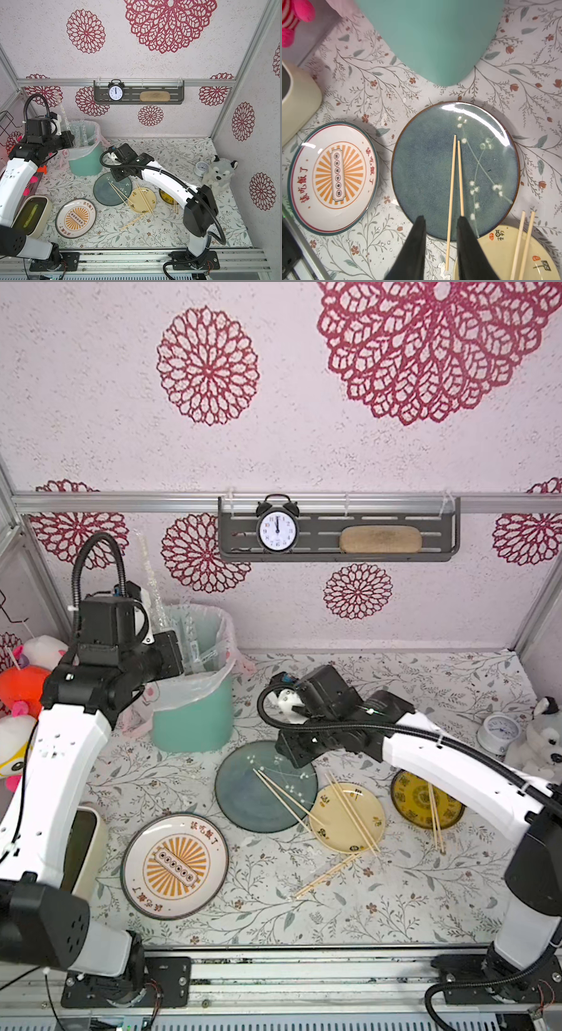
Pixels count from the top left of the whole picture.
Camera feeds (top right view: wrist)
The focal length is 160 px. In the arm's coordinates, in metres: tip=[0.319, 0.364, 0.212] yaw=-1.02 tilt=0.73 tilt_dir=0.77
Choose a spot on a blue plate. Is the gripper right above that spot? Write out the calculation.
Blue plate: at (420, 170)
Going straight down, the gripper lands at: (461, 196)
Offset right in the picture ≈ -0.073 m
Offset up in the picture ≈ 0.041 m
Picture right, in the arm's axes = (cos(yaw), sin(yaw)) = (cos(-1.02), sin(-1.02)) = (0.523, -0.852)
Picture up, in the arm's axes = (-sin(yaw), cos(yaw)) = (0.852, 0.523)
Move = offset right × picture right + offset up × picture up = -0.073 × (0.523, -0.852) + 0.041 × (0.852, 0.523) = (-0.003, 0.084) m
New position = tip + move = (0.319, 0.364) + (-0.003, 0.084) = (0.316, 0.448) m
Distance to move = √((-0.003)² + 0.084²) = 0.084 m
Lined up (within 0.02 m)? 0.084 ≥ 0.02, so no
